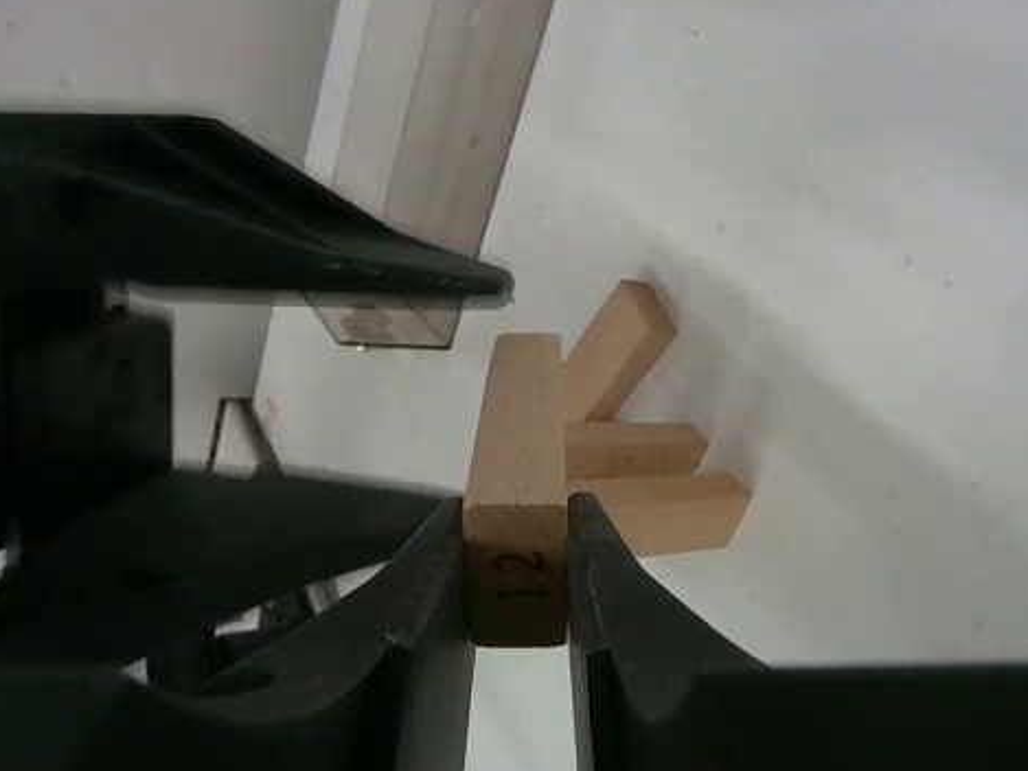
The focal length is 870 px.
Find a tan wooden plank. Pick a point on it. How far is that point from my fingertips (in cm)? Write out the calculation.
Where the fingertips would meet: pixel (524, 512), depth ~ 14.9 cm
Tan wooden plank: pixel (514, 504), depth ~ 12.2 cm
Ahead = object depth - fingertip depth = 12.2 - 14.9 = -2.7 cm
Right of the fingertips ~ 0.0 cm
Down from the fingertips ~ -0.5 cm
Straight-line distance = sqrt(ahead**2 + right**2 + down**2) = sqrt((-2.7)**2 + 0.0**2 + (-0.5)**2) = 2.7 cm
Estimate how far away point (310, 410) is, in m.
0.681
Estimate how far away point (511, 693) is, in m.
0.437
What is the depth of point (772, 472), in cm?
30.4
